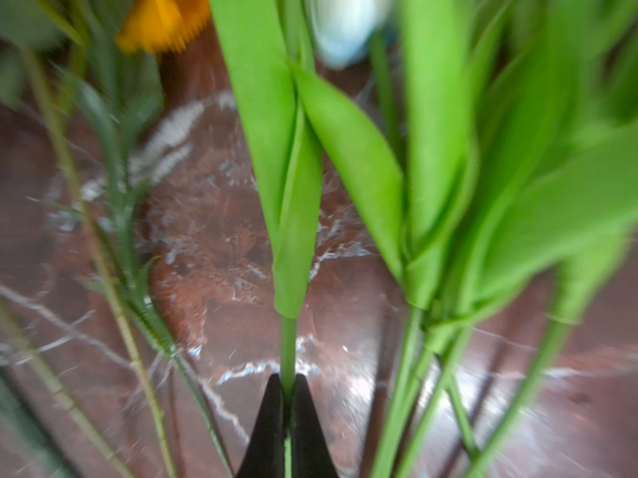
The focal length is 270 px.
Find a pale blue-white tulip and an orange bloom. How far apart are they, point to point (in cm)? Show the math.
Pale blue-white tulip: at (345, 22), depth: about 8.8 cm
Orange bloom: at (161, 25), depth: about 9.5 cm
Offset in the image plane: about 6.4 cm
Depth offset = 9.5 - 8.8 = 0.7 cm
Total distance = sqrt(offset in the image plane^2 + depth offset^2) = sqrt(6.4^2 + 0.7^2) = 6.4 cm
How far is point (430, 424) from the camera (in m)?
0.123
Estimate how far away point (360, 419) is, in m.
0.129
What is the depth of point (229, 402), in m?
0.142
